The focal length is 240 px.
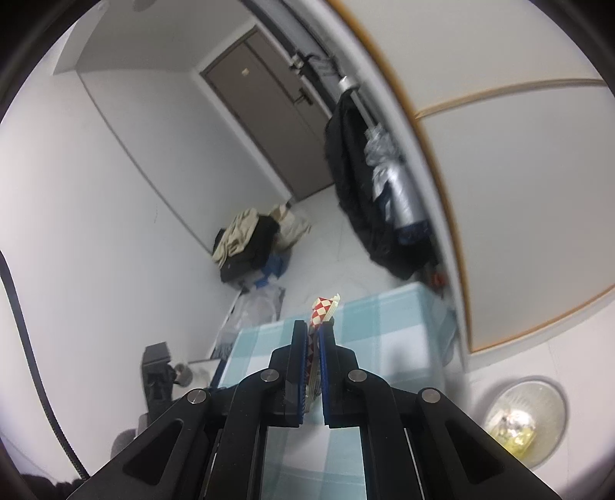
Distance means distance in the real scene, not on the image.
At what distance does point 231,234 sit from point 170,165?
29.04 inches

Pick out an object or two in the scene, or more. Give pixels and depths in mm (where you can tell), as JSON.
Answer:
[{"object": "flat red-and-white checked wrapper", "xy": [322, 307], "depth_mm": 145}, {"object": "round bin", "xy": [524, 417]}]

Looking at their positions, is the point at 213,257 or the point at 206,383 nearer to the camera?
the point at 206,383

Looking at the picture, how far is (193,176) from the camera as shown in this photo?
156.7 centimetres

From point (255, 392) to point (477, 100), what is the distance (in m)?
0.326

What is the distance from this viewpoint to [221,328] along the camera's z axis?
1.385m

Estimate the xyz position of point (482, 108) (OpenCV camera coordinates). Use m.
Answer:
(0.196, -0.182, 0.173)

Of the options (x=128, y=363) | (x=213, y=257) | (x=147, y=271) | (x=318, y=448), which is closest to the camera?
(x=318, y=448)

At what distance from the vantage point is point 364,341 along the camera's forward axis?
0.368 metres

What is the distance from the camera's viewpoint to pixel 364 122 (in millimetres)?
389

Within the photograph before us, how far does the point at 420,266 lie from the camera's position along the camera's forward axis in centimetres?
54.5

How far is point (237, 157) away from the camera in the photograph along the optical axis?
2.139 meters

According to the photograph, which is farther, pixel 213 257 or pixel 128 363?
pixel 213 257

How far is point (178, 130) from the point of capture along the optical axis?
150.2cm

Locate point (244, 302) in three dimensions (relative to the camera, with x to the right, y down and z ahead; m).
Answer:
(-0.404, 0.216, 1.357)

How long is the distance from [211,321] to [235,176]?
53.57 inches

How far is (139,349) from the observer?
2.951 feet

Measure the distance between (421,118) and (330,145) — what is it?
26.1 centimetres
